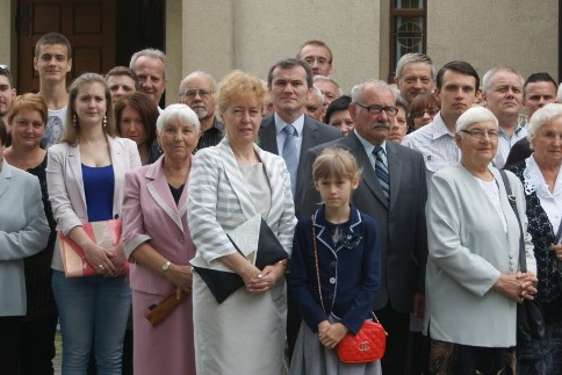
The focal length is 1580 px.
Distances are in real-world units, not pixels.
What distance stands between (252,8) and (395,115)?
6.88 meters

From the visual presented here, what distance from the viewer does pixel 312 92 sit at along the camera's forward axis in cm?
991

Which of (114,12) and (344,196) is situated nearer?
(344,196)

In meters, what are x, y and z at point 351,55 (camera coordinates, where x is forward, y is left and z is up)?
(15.12, -0.67, 1.27)

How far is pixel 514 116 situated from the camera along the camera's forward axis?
9.44 meters

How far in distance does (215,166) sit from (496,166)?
190 cm

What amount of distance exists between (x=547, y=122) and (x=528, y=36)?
6584 millimetres

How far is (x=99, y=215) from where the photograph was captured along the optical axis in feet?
29.0

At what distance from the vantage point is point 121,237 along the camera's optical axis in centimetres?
862

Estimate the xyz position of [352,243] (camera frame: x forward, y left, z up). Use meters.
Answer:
(7.96, -0.36, -0.28)

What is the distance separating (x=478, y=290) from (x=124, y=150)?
2.24 meters

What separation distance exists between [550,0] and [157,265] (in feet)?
25.0

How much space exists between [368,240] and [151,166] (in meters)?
1.30

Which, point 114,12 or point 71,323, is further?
point 114,12

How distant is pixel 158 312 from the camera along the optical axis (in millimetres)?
8344

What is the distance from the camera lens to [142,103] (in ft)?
30.4

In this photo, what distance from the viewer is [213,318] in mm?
7966

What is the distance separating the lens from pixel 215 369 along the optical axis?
26.0 ft

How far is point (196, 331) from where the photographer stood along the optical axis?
803 centimetres

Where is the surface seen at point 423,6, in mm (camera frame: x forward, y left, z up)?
(15259, -1376, 1752)
